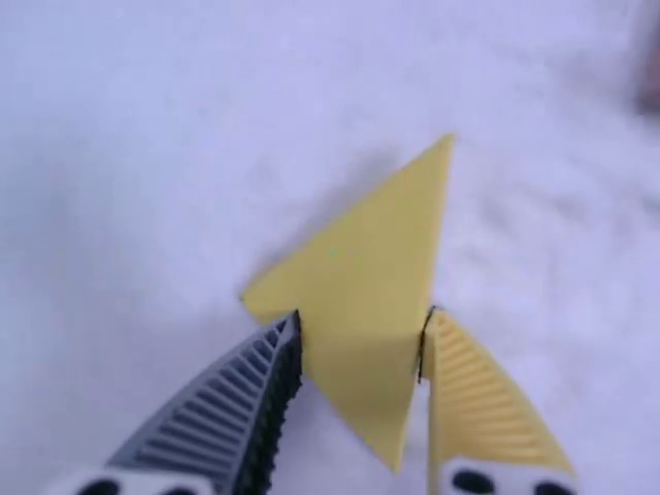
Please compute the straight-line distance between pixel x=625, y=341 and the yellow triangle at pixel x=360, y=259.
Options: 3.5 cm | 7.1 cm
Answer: 7.1 cm
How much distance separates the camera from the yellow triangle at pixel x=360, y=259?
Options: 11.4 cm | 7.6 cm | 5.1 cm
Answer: 11.4 cm
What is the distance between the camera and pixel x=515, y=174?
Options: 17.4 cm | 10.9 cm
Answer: 10.9 cm
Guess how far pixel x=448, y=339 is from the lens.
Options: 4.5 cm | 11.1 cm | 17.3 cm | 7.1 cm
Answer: 11.1 cm
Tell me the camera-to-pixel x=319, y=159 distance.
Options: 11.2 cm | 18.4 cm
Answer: 11.2 cm
